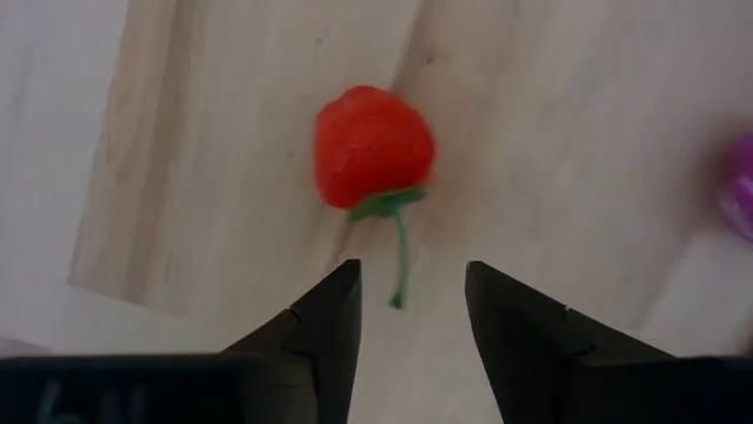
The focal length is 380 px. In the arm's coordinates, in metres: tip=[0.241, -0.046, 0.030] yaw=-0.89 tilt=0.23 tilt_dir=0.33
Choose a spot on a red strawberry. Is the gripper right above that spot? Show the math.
Red strawberry: at (373, 146)
Spot straight below the gripper: (396, 249)
Gap right in the image: about -0.010 m
Gap up in the image: about 0.038 m
Image right, in the arm's axes = (cos(yaw), sin(yaw)) = (cos(-0.89), sin(-0.89)) = (0.629, -0.777)
Image up, in the arm's axes = (-sin(yaw), cos(yaw)) = (0.777, 0.629)
Move = gap right * image right + gap up * image up = -0.010 * (0.629, -0.777) + 0.038 * (0.777, 0.629) = (0.023, 0.032) m
Goal = tip + move = (0.241, -0.046) + (0.023, 0.032) = (0.264, -0.014) m
Length of the move = sqrt(0.023^2 + 0.032^2) = 0.039 m
Lined up (within 0.02 m)? 0.039 >= 0.02, so no
